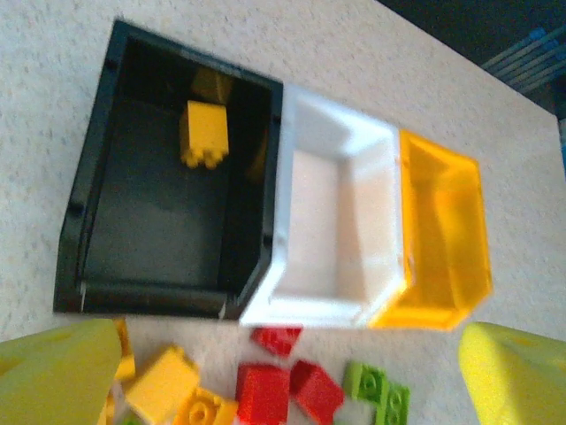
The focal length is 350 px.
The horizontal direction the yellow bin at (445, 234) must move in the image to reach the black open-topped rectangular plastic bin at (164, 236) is left.
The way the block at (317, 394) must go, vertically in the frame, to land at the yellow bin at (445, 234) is up.
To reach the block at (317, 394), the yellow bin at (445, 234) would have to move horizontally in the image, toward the left.
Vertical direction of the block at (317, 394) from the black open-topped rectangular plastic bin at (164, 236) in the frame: down
